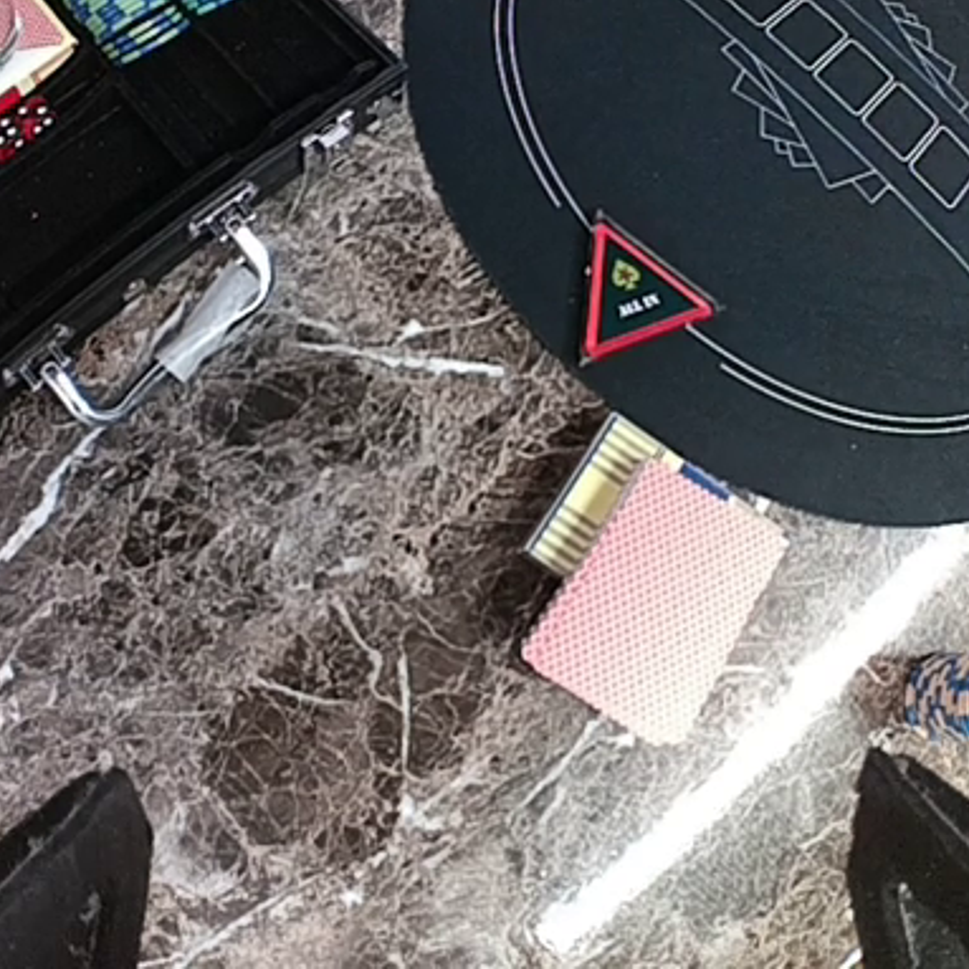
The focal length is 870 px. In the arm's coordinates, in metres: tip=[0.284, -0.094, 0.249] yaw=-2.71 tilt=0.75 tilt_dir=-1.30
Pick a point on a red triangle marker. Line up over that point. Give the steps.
Red triangle marker: at (643, 299)
Going straight down, the gripper lands at: (409, 702)
Offset right in the image ≈ 0.099 m
Offset up in the image ≈ 0.165 m
Image right, in the arm's axes = (cos(yaw), sin(yaw)) = (cos(-2.71), sin(-2.71)) = (-0.908, -0.418)
Image up, in the arm's axes = (-sin(yaw), cos(yaw)) = (0.418, -0.908)
Move = offset right * image right + offset up * image up = 0.099 * (-0.908, -0.418) + 0.165 * (0.418, -0.908) = (-0.021, -0.191) m
Target = tip + move = (0.284, -0.094) + (-0.021, -0.191) = (0.263, -0.285) m
Distance to move = sqrt((-0.021)^2 + (-0.191)^2) = 0.192 m
Lined up before moving (within 0.02 m)? 0.192 >= 0.02, so no
